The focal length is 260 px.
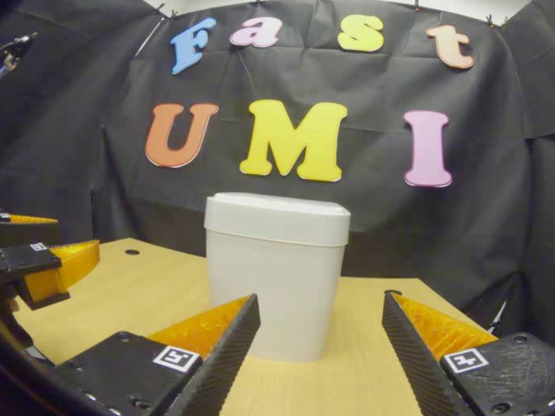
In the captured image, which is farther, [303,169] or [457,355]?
[303,169]

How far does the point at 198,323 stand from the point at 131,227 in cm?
104.5

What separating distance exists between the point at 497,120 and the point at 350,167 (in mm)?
599

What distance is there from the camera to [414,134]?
70.3 cm

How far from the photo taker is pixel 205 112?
0.90 m

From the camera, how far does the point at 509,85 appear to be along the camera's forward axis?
549mm

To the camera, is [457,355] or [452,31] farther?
[452,31]

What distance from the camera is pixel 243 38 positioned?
88.0 cm

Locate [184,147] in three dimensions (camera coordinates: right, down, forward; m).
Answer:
(-0.366, -0.251, 0.907)

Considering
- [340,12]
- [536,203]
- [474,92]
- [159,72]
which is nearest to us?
[536,203]

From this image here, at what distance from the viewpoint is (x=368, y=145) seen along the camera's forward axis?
2.501 ft

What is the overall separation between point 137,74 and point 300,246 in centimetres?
126.5

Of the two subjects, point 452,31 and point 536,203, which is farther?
point 452,31

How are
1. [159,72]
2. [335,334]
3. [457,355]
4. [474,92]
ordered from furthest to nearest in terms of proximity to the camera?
[159,72]
[474,92]
[335,334]
[457,355]

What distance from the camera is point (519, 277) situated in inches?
22.81

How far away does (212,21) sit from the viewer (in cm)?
91.2

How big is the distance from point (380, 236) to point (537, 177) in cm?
63.9

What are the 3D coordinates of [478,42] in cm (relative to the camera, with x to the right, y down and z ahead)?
(79.1, -78.0, 57.3)

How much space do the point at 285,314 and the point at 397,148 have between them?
26.32 inches

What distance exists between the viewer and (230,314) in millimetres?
128

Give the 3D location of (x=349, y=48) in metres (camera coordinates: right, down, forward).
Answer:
(0.253, -0.705, 0.782)

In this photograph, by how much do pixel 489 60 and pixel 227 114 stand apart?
108.1cm

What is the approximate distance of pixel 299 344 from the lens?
33.4 cm
